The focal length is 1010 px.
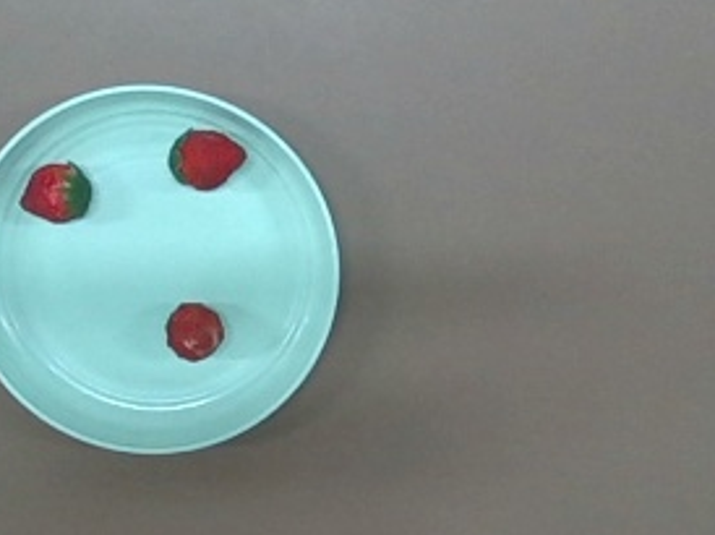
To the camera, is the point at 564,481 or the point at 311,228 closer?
the point at 311,228

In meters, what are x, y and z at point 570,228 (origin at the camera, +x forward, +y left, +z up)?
(0.564, -0.116, 0.022)

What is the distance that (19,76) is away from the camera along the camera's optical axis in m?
0.526

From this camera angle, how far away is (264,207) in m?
0.546

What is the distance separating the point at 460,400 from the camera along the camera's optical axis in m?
0.579

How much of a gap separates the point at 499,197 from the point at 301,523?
218 mm

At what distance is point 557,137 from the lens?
0.553 metres

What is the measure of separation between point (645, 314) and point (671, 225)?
52 mm

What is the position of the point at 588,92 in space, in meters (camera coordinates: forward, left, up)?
(0.550, -0.124, 0.094)

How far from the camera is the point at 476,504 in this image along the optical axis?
1.939 feet

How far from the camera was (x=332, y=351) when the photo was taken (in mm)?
568

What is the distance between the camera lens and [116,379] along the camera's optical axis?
558 mm

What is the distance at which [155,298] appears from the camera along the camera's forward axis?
552mm

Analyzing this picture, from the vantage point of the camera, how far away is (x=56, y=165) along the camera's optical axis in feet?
1.689

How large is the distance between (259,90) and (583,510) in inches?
11.98

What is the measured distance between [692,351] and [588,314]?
6.5 centimetres

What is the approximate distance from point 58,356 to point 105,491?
3.33 inches

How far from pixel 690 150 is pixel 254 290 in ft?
0.821

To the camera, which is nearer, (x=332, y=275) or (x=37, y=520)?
(x=332, y=275)

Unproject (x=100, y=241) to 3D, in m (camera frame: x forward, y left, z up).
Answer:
(0.543, 0.140, 0.014)

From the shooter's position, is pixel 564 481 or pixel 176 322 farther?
pixel 564 481
